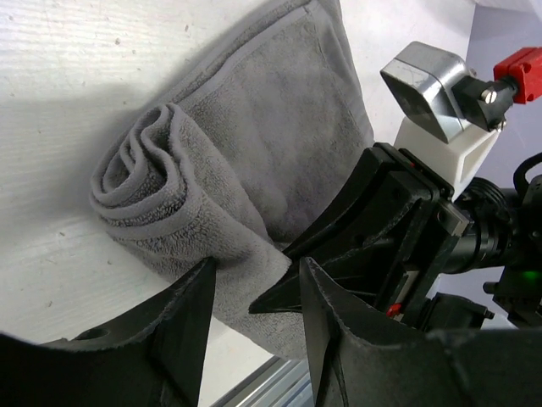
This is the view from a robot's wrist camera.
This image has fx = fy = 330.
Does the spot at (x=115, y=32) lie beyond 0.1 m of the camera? yes
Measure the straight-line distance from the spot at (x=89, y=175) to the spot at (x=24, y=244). 0.046 m
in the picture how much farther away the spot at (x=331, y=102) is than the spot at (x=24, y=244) 0.124 m
